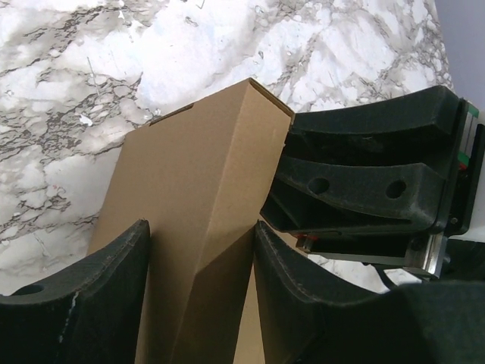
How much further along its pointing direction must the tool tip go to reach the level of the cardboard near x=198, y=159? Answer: about 0.018 m
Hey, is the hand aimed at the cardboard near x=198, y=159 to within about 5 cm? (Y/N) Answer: Y
